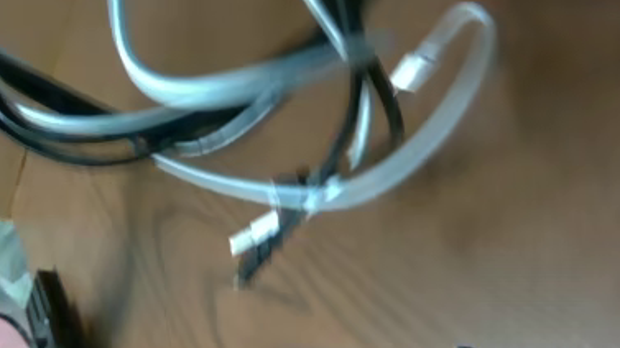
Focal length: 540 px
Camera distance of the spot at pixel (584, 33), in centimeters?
20.5 cm, roughly.

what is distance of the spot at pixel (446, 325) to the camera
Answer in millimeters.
215 mm, roughly.

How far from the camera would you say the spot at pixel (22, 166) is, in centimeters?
Somewhere near 92.1 cm.

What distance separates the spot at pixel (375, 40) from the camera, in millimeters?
I'd estimate 289 mm.

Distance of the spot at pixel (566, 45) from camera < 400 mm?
Yes.

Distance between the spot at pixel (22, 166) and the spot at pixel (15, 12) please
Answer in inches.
Around 10.4 in.

